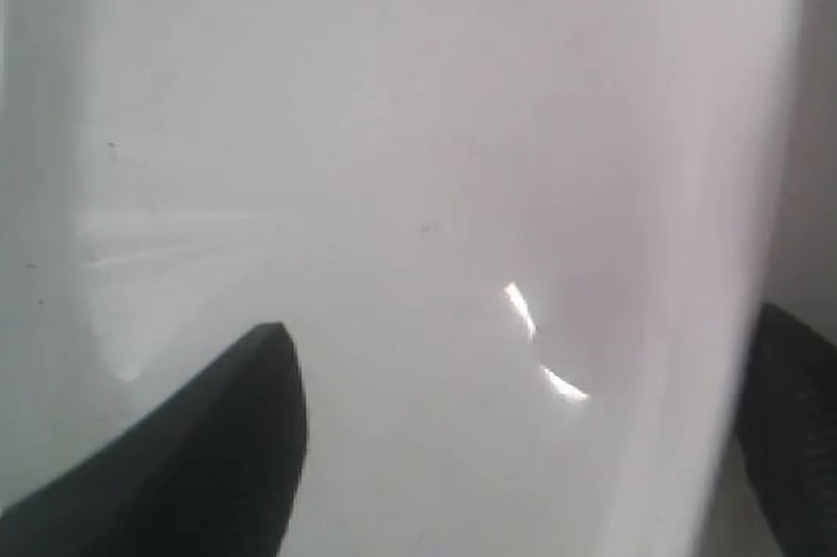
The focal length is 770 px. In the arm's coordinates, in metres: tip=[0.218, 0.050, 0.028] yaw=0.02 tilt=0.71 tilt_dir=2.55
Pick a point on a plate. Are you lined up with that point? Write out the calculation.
Plate: at (442, 181)
Going straight down, the gripper lands at: (570, 389)
Error right in the image ≈ -0.030 m
Error up in the image ≈ 0.039 m
Image right, in the arm's axes = (cos(yaw), sin(yaw)) = (cos(0.02), sin(0.02)) = (1.000, 0.020)
Image up, in the arm's axes = (-sin(yaw), cos(yaw)) = (-0.020, 1.000)
Move = error right * image right + error up * image up = -0.030 * (1.000, 0.020) + 0.039 * (-0.020, 1.000) = (-0.031, 0.038) m
Goal = tip + move = (0.218, 0.050) + (-0.031, 0.038) = (0.187, 0.088) m
Length of the move = sqrt((-0.031)^2 + 0.038^2) = 0.049 m
Lined up (within 0.02 m)? 0.049 >= 0.02, so no
